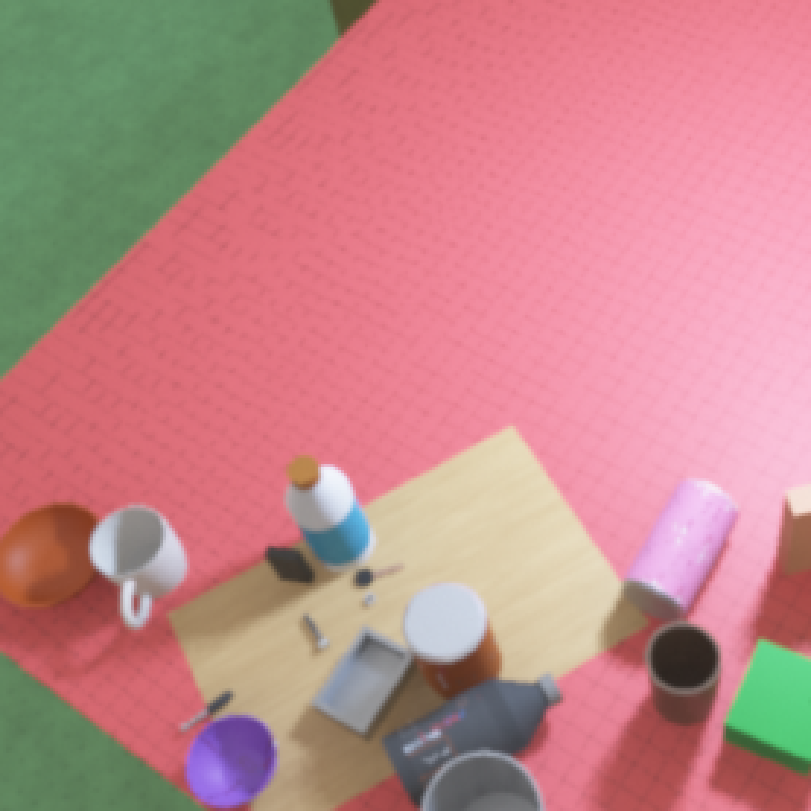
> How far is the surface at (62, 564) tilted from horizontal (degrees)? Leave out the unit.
0
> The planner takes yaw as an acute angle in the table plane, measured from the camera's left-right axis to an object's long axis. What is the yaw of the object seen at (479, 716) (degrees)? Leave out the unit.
25
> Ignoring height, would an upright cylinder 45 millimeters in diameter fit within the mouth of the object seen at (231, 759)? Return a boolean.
true
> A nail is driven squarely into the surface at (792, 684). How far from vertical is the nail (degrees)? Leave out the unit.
0
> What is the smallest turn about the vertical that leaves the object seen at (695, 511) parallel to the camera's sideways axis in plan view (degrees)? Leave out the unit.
57
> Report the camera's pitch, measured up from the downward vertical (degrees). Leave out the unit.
36
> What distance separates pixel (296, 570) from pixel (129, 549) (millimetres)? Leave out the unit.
192
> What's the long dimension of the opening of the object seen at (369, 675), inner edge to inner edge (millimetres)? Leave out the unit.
76
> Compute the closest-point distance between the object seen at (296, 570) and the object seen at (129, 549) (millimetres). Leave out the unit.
97
